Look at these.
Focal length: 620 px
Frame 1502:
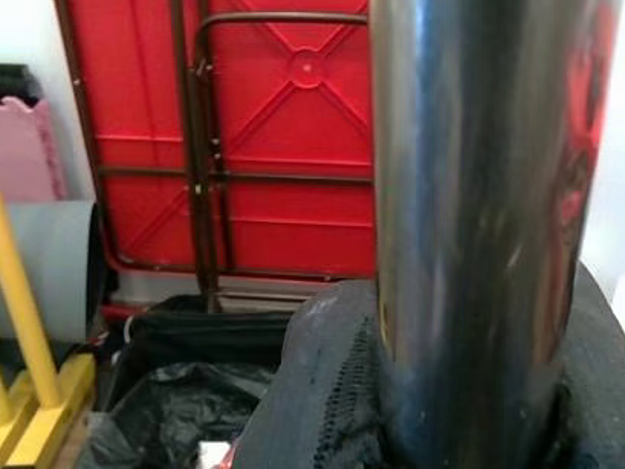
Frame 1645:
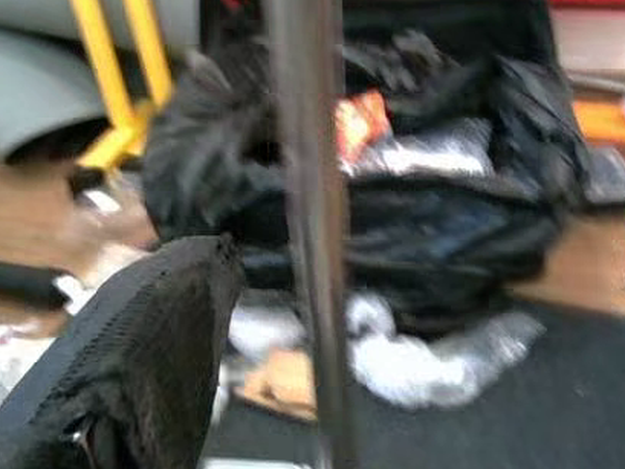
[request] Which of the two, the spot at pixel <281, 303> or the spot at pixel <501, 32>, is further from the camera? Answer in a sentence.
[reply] The spot at pixel <501, 32> is the farther one.
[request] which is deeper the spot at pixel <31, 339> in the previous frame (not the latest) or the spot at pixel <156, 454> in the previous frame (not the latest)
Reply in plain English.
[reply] The spot at pixel <31, 339> in the previous frame (not the latest).
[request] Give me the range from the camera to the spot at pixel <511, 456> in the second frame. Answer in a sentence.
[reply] The depth is 588 millimeters.
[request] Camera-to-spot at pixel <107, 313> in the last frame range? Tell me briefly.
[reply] Maybe 76 millimeters.
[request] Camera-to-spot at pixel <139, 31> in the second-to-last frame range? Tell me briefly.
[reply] Maybe 1074 millimeters.
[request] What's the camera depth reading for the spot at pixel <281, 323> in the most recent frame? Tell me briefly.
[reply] Somewhere near 709 millimeters.
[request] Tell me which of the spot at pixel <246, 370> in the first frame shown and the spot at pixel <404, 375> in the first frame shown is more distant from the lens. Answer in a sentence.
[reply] The spot at pixel <246, 370> in the first frame shown is further.
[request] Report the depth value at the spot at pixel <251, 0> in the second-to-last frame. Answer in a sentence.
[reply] I'd estimate 1017 millimeters.
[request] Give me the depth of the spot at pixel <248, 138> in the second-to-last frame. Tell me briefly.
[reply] 1126 millimeters or so.
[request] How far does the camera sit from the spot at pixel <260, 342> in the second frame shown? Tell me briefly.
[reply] Looks like 711 millimeters.
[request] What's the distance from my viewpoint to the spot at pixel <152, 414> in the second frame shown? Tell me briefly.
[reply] Somewhere near 74 millimeters.
